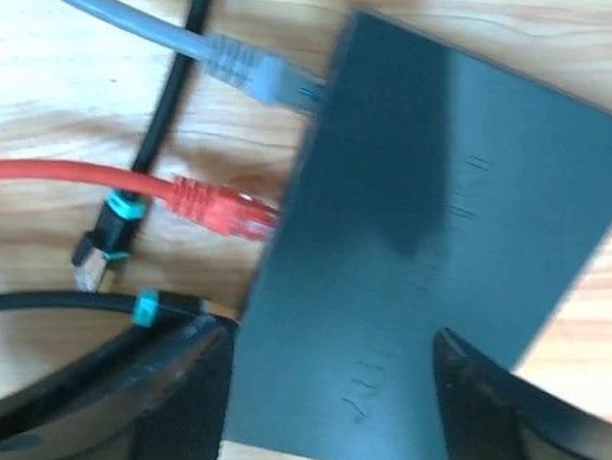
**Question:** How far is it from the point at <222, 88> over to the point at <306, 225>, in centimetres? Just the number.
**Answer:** 5.0

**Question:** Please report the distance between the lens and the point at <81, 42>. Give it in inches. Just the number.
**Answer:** 6.6

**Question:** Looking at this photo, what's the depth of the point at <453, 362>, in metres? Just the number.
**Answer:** 0.122

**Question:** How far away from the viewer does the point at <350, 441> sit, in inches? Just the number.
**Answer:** 8.1

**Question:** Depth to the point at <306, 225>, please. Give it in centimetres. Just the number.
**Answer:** 16.6

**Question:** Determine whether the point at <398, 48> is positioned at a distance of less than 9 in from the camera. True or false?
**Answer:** true

